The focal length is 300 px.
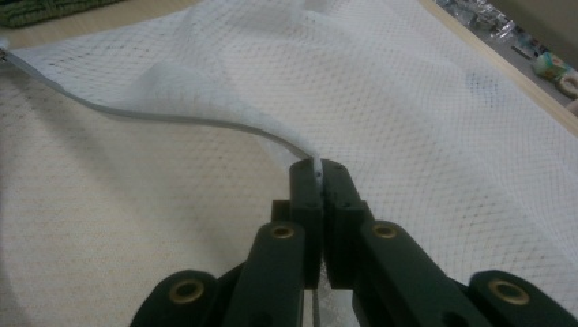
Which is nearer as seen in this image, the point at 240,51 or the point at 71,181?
the point at 71,181

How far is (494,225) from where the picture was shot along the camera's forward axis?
196 mm

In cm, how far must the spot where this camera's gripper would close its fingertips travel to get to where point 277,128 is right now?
3.6

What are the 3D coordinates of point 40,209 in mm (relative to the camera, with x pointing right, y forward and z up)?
(-119, 141, -22)

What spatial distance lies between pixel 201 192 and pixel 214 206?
1.1 centimetres

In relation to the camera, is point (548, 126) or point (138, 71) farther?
point (548, 126)

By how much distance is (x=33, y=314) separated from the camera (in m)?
0.123

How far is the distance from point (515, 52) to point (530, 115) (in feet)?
6.346

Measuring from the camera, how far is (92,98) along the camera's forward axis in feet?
0.570

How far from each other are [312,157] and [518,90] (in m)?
0.314

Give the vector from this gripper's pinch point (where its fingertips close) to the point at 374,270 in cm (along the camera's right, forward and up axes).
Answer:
(0.9, -5.1, -1.6)

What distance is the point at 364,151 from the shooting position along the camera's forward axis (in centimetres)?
21.3

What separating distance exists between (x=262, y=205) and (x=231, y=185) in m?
0.022

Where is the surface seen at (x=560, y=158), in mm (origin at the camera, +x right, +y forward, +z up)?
(257, 277, 4)

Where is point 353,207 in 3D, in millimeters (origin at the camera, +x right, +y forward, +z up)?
(17, 78, -12)

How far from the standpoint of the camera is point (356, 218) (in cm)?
7.7

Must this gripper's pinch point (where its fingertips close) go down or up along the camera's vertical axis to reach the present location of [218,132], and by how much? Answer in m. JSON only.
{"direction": "up", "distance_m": 0.026}

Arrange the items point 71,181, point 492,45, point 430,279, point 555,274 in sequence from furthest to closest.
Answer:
1. point 492,45
2. point 555,274
3. point 71,181
4. point 430,279

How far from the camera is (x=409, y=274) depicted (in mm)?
56

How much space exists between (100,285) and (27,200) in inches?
2.16

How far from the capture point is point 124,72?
0.629 feet

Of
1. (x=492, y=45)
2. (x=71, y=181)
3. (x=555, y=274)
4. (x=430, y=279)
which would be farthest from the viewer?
(x=492, y=45)

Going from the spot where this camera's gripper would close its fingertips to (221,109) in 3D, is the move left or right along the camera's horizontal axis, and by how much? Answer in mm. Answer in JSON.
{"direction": "left", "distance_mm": 44}

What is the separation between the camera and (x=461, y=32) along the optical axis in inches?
13.80

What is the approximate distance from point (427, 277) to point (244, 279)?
1.35 inches

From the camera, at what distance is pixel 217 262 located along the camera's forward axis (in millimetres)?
153
